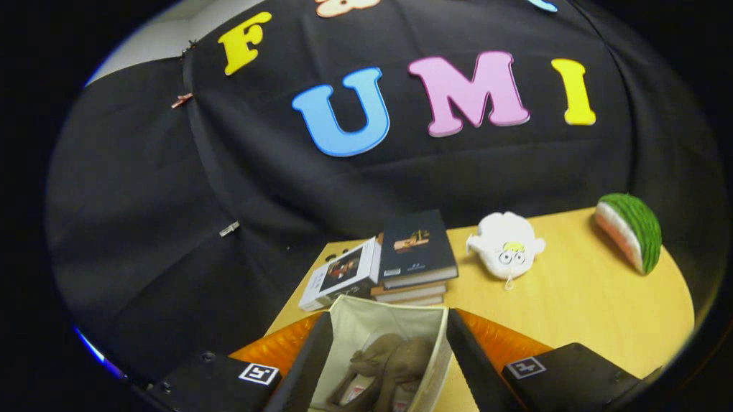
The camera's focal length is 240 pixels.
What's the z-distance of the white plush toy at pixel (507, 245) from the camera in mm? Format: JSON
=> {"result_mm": 447}
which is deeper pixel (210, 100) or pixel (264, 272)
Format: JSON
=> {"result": "pixel (264, 272)"}
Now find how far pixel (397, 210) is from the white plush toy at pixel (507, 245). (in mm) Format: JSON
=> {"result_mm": 469}
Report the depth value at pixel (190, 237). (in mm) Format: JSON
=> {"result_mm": 750}
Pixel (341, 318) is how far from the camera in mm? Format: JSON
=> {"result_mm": 363}
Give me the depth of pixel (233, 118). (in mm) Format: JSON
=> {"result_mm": 780}
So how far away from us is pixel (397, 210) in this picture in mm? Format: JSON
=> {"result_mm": 866}
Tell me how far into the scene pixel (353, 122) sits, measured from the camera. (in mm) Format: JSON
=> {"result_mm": 744}
